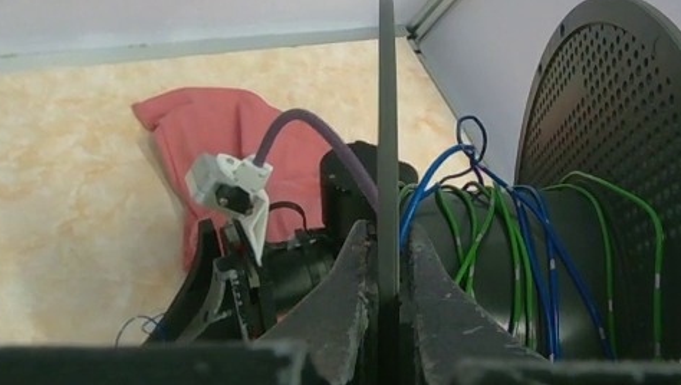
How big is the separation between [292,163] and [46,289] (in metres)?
0.298

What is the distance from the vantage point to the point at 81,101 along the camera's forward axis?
65.3 cm

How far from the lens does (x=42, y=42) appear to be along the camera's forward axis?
0.663m

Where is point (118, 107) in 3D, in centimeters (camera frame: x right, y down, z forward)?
(-23.3, -9.1, 67.1)

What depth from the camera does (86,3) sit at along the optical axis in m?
0.650

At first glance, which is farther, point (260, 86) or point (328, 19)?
point (328, 19)

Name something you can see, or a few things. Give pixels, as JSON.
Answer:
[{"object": "cables", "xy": [519, 256]}]

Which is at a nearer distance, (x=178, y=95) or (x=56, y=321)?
(x=56, y=321)

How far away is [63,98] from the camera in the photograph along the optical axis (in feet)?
2.113

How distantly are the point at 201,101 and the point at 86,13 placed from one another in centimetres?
14.8

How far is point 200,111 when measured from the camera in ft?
2.309

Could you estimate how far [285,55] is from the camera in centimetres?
83.7

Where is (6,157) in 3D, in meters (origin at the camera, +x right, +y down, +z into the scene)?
(-0.303, -0.033, 0.588)

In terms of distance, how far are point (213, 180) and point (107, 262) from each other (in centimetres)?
21.7

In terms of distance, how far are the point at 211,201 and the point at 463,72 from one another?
69.4 centimetres

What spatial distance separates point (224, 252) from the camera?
0.472m

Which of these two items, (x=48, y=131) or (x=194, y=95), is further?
(x=194, y=95)

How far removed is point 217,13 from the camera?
0.770m
